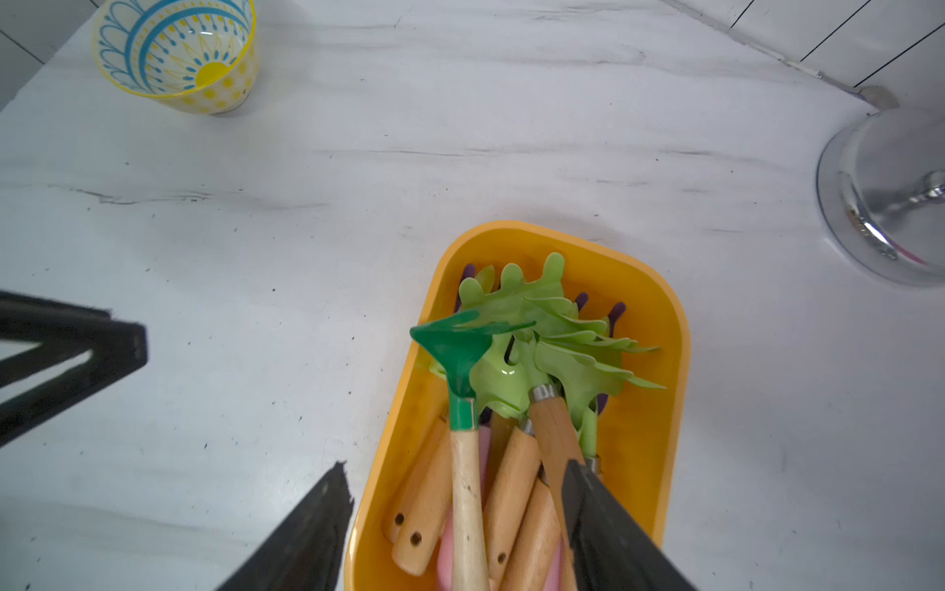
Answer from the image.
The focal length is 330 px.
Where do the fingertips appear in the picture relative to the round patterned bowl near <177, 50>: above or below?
Below.
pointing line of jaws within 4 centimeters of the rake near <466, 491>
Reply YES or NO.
NO.
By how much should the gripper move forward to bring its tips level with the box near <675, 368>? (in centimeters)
About 9.0 centimeters.
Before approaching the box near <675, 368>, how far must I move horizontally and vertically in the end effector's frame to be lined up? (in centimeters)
Right: 12.0 centimeters / down: 3.1 centimeters.
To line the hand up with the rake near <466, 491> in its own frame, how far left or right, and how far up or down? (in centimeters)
Right: 0.1 centimeters / down: 7.9 centimeters.
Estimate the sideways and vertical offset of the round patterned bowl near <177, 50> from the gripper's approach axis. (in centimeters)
Left: 27.2 centimeters / up: 14.2 centimeters.
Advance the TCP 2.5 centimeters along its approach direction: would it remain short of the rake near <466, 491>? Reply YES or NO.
YES.
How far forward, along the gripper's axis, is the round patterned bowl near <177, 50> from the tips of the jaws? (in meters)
About 0.310 meters.
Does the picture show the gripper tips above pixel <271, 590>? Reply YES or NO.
YES.
